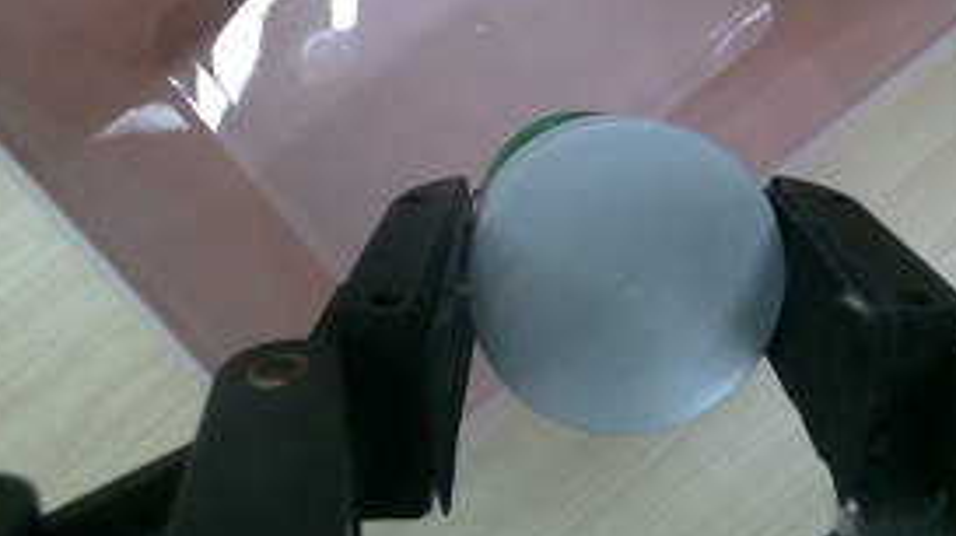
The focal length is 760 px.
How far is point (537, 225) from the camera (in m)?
0.088
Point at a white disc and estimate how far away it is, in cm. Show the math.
Location: (625, 253)
Edge pixels: (470, 275), (782, 275)
Size in pixels = 782 - 470 = 312 px
Real size ≈ 3.8 cm
Depth = focal length · real size / size in pixels = 760 · 3.8 / 312 = 9.3 cm
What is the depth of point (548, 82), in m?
0.294
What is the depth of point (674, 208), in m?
0.090
